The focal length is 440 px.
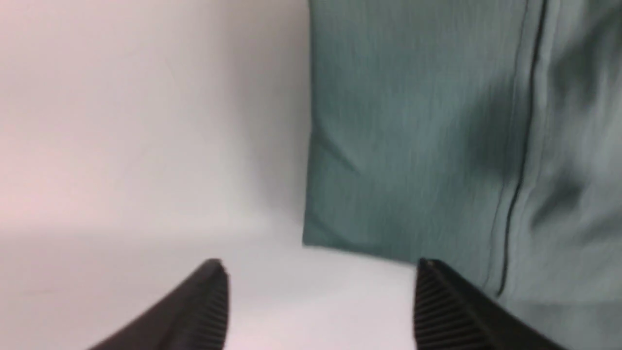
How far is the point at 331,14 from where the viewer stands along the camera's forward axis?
0.111 metres

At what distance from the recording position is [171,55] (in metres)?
0.119

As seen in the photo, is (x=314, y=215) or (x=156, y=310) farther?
(x=314, y=215)

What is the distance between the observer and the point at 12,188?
0.454 feet

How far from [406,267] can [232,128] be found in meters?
0.066

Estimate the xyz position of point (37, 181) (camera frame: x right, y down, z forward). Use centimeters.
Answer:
(-8.5, 0.0, 13.6)

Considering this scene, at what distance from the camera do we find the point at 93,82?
0.407 ft

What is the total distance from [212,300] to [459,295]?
5.4 centimetres

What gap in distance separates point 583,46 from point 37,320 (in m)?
0.186

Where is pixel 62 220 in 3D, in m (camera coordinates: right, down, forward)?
(-0.079, 0.013, 0.140)

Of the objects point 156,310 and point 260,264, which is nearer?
point 156,310

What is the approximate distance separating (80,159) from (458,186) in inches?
4.37

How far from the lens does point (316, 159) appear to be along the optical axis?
12.4 cm

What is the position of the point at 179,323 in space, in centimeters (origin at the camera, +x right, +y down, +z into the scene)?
(-2.5, 2.7, 8.3)

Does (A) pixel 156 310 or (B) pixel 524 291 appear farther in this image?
(B) pixel 524 291

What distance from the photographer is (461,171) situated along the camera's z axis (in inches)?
4.72

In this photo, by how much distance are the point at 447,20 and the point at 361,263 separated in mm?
72

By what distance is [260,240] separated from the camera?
5.30 inches

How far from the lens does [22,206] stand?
0.459ft

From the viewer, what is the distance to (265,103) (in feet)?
0.396

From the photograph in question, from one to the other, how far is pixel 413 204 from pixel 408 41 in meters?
0.044
